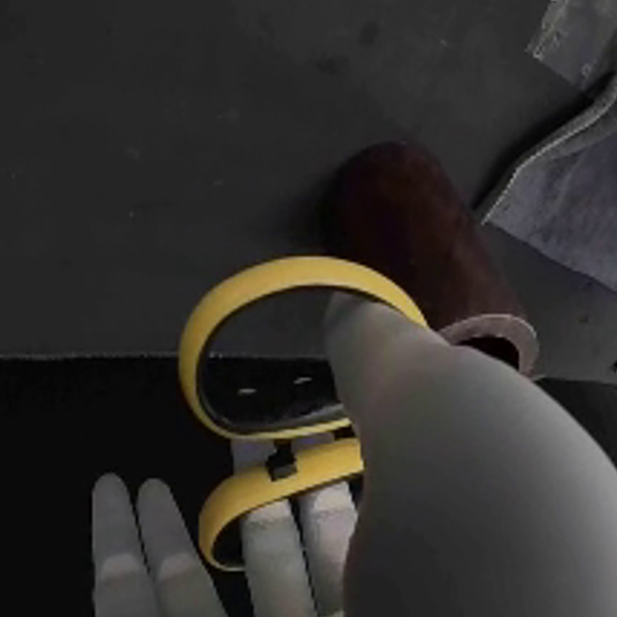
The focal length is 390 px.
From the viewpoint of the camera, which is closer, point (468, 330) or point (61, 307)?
point (468, 330)

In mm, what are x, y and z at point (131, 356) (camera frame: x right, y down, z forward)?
(-128, 22, 269)

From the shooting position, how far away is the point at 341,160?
0.699 ft

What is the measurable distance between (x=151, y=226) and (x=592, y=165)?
28.3 centimetres

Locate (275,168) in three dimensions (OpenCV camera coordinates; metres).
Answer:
(-0.019, -0.060, 0.211)

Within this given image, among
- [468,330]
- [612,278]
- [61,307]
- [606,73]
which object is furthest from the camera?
[612,278]

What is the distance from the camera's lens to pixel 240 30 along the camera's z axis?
16.6 cm

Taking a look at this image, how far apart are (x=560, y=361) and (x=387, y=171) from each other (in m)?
0.335

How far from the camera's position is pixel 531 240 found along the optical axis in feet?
0.862

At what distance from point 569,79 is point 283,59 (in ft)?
0.528

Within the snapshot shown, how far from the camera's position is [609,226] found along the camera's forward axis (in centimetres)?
25.9

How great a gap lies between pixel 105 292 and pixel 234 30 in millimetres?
143

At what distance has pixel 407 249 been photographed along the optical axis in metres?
0.164

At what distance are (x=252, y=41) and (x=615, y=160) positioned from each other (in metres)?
0.244

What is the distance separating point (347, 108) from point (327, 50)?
0.027m

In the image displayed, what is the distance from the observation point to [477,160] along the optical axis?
221 mm

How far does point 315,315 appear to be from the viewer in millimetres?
283

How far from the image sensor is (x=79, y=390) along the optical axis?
0.251 m

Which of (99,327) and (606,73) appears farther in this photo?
(99,327)

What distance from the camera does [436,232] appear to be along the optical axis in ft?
0.544

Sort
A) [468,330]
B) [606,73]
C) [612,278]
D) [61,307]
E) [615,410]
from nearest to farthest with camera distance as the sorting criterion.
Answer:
1. [468,330]
2. [606,73]
3. [61,307]
4. [612,278]
5. [615,410]

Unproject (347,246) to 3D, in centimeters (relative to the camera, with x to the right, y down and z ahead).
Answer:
(1.9, -2.5, 19.4)

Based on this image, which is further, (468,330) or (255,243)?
(255,243)
